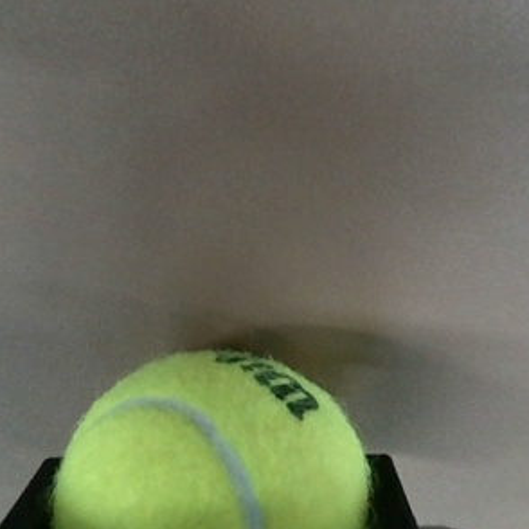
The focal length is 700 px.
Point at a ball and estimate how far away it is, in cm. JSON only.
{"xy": [213, 493], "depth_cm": 11.5}
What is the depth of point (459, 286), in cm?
14.6
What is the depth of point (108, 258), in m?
0.15
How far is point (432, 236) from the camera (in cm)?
14.2
